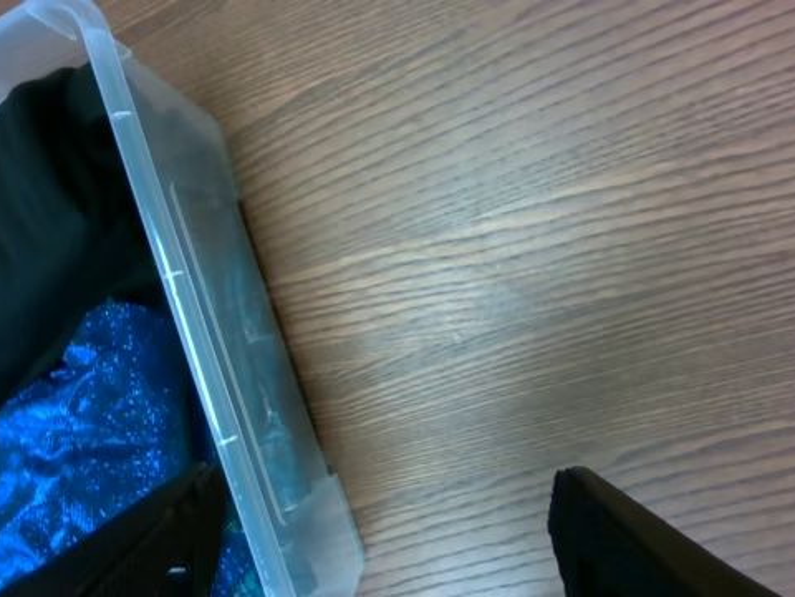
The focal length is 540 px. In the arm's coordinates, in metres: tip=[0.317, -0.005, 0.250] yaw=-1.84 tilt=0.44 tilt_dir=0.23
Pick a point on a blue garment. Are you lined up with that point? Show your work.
Blue garment: pixel (90, 430)
Going straight down, the gripper lands at: (475, 332)
Error right in the picture ≈ -0.191 m
Error up in the picture ≈ -0.045 m
Picture right, in the arm's axes = (cos(yaw), sin(yaw)) = (cos(-1.84), sin(-1.84)) = (-0.266, -0.964)
Picture up, in the arm's axes = (-sin(yaw), cos(yaw)) = (0.964, -0.266)
Move = error right × picture right + error up × picture up = -0.191 × (-0.266, -0.964) + (-0.045) × (0.964, -0.266) = (0.007, 0.196) m
New position = tip + move = (0.317, -0.005) + (0.007, 0.196) = (0.324, 0.191) m
Length of the move = √(0.007² + 0.196²) = 0.196 m
Lined up (within 0.02 m)? 0.196 ≥ 0.02, so no
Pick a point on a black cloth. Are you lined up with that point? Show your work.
Black cloth: pixel (17, 247)
Going straight down, the gripper lands at: (475, 332)
Error right in the picture ≈ -0.212 m
Error up in the picture ≈ 0.048 m
Picture right, in the arm's axes = (cos(yaw), sin(yaw)) = (cos(-1.84), sin(-1.84)) = (-0.266, -0.964)
Picture up, in the arm's axes = (-sin(yaw), cos(yaw)) = (0.964, -0.266)
Move = error right × picture right + error up × picture up = -0.212 × (-0.266, -0.964) + 0.048 × (0.964, -0.266) = (0.103, 0.192) m
New position = tip + move = (0.317, -0.005) + (0.103, 0.192) = (0.420, 0.187) m
Length of the move = √(0.103² + 0.192²) = 0.218 m
Lined up (within 0.02 m)? 0.218 ≥ 0.02, so no
